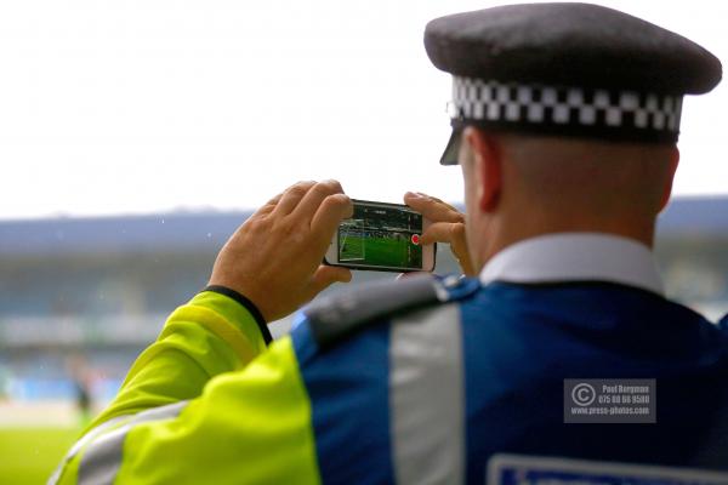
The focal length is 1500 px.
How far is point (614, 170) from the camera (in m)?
1.296
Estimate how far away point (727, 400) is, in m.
1.313
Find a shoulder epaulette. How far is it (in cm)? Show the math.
Pixel: (380, 303)
Opposite edges: (308, 323), (476, 279)
Apparent span = √((476 - 308)² + (323 - 279)²) = 174 px
Actual span ≈ 15.1 cm
Distance = focal length · actual span / apparent span = 1500 · 15.1 / 174 = 130.2 cm
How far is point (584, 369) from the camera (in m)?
1.285
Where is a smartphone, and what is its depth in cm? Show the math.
Pixel: (381, 239)
Opposite edges: (331, 238), (434, 245)
Apparent span = √((434 - 331)² + (245 - 238)²) = 103 px
Actual span ≈ 11.4 cm
Distance = focal length · actual span / apparent span = 1500 · 11.4 / 103 = 166.0 cm
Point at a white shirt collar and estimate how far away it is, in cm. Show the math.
Pixel: (575, 262)
Opposite edges: (488, 262), (655, 264)
Apparent span = √((655 - 488)² + (264 - 262)²) = 167 px
Actual span ≈ 14.7 cm
Distance = focal length · actual span / apparent span = 1500 · 14.7 / 167 = 132.0 cm
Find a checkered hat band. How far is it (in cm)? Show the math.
Pixel: (563, 106)
Opposite edges: (454, 98), (680, 115)
Apparent span = √((680 - 454)² + (115 - 98)²) = 227 px
Actual span ≈ 19.7 cm
Distance = focal length · actual span / apparent span = 1500 · 19.7 / 227 = 130.2 cm
